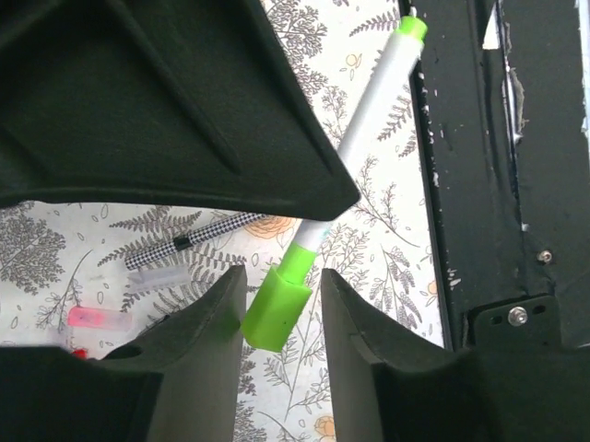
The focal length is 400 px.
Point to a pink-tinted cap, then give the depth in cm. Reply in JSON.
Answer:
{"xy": [100, 319], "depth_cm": 27.0}

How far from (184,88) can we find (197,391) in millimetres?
60

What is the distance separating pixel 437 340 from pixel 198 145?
0.891ft

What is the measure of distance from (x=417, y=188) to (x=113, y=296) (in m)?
0.226

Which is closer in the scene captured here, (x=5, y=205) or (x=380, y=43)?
(x=5, y=205)

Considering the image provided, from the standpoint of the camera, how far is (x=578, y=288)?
1.010 ft

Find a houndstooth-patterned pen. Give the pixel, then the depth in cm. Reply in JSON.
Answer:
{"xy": [194, 239], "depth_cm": 26.2}

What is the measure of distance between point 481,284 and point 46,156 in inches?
11.76

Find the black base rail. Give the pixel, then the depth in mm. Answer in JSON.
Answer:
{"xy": [489, 184], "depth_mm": 291}

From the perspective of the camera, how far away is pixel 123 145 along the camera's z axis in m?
0.085

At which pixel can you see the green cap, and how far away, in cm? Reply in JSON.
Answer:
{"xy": [277, 308], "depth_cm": 12.5}

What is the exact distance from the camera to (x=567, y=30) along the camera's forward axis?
11.04 inches

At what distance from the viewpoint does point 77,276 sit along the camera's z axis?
26.5 cm

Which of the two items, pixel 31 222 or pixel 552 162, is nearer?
pixel 31 222

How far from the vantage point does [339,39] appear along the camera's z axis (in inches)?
10.48

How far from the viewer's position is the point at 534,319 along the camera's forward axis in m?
0.304

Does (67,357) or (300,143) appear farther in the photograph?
(300,143)

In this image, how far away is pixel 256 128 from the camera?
0.096 metres

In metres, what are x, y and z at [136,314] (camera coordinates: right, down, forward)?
(-0.110, 0.065, 0.273)

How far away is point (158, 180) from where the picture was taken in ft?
0.299

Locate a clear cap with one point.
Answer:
(159,278)

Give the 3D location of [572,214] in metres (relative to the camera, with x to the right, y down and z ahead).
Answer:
(0.210, -0.005, 0.300)
